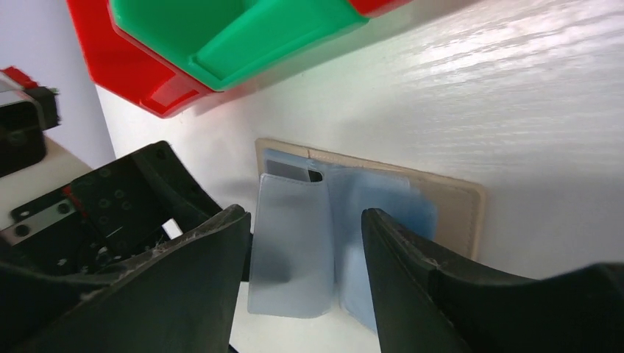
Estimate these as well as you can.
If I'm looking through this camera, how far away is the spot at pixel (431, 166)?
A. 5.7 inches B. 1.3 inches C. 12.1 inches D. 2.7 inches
A

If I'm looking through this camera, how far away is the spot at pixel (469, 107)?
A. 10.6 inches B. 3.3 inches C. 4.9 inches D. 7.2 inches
C

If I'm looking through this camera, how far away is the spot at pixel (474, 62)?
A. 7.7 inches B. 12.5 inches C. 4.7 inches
C

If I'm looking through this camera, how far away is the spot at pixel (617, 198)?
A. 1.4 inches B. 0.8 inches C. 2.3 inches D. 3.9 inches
D

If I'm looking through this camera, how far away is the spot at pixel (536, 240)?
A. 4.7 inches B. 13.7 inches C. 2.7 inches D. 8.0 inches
A

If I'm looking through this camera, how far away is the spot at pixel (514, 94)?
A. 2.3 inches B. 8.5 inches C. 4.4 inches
C

